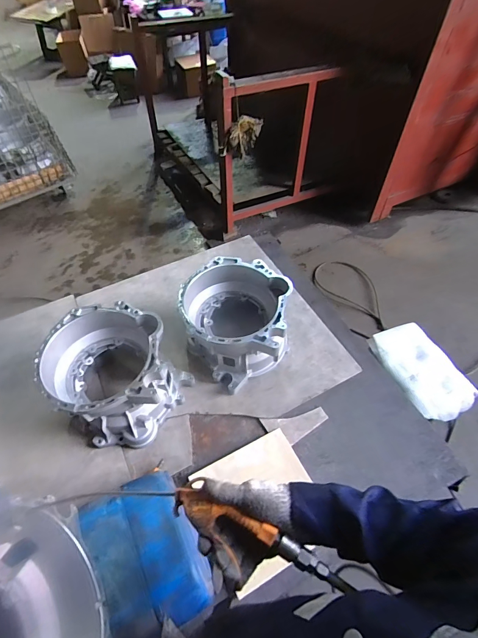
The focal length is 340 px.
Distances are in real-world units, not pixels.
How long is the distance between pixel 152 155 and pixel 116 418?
2.305m

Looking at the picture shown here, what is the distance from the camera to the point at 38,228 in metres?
2.210

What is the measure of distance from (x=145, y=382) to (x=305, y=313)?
2.035 feet

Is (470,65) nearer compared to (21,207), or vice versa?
(470,65)

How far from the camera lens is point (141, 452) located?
97.6 centimetres

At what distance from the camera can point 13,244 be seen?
212.4 centimetres

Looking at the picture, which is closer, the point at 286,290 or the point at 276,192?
the point at 286,290

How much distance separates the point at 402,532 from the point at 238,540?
0.193 m

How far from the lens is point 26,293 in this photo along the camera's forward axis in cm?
183.1

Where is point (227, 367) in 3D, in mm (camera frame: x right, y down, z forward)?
(-35, 152, 1073)

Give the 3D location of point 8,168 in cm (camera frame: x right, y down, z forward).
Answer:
(-138.7, -90.9, 206.0)

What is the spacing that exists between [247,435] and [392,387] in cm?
45.0

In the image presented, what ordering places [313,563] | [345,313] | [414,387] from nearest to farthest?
1. [313,563]
2. [414,387]
3. [345,313]

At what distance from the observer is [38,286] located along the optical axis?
1871mm

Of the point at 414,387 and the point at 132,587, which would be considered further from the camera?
the point at 414,387

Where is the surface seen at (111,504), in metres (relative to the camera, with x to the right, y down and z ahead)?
(-0.255, 0.370, 0.683)

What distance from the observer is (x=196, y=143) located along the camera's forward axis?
8.128 ft

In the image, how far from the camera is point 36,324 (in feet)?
4.289

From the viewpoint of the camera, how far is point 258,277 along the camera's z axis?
1075 millimetres

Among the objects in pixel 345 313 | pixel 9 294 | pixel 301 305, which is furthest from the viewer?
pixel 9 294

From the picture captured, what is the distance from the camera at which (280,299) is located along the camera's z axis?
98.5cm

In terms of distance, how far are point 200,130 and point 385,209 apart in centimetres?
151.5

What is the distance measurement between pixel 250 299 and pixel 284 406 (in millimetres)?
353
